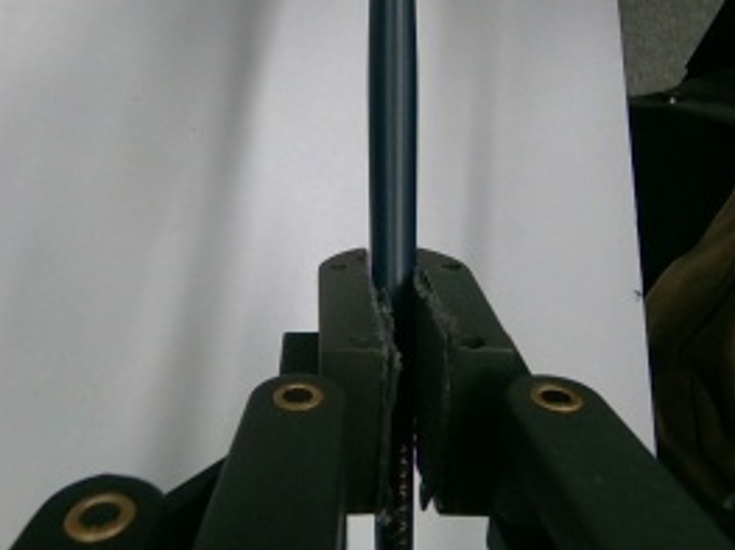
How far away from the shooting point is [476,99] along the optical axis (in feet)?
0.726

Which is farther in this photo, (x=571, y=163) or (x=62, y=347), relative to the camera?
(x=571, y=163)

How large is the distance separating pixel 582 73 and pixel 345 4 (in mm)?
94

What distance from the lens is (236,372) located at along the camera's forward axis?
176 millimetres

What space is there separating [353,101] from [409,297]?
13.2cm

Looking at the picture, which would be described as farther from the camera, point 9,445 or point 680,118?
point 680,118

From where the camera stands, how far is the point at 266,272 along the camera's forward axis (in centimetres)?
18.8

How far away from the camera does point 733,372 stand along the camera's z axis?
275 millimetres

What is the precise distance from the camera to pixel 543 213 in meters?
0.208

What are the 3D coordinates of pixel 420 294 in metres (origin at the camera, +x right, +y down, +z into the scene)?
(0.008, 0.003, 0.095)

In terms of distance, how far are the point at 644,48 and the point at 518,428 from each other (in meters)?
1.252

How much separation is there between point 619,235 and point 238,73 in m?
0.143

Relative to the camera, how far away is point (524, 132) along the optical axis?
0.219 m

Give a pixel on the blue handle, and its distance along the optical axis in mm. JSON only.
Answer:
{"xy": [392, 96], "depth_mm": 94}

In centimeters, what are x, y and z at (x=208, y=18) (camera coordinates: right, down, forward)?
(-5.9, -9.4, 21.7)

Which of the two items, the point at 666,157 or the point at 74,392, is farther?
the point at 666,157

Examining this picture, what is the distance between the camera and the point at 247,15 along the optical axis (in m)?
0.220

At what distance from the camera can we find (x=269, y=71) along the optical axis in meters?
0.213
